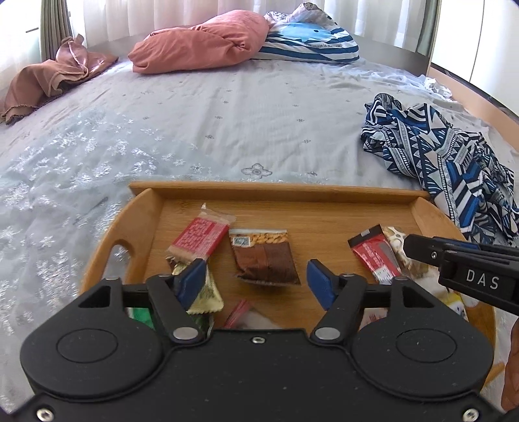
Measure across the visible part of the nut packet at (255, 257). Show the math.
Real size ~ 4.7 cm
Opposite edges: (234, 257), (292, 257)
Apparent size = 292 - 234 = 58 px
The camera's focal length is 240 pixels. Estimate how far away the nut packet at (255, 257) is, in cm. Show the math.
Depth = focal length * real size / apparent size = 240 * 4.7 / 58 = 19.4 cm
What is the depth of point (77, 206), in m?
0.235
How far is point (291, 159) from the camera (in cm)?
33.6
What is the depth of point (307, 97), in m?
0.541
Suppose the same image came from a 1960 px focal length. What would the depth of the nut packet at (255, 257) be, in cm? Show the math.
Depth = focal length * real size / apparent size = 1960 * 4.7 / 58 = 158.8 cm
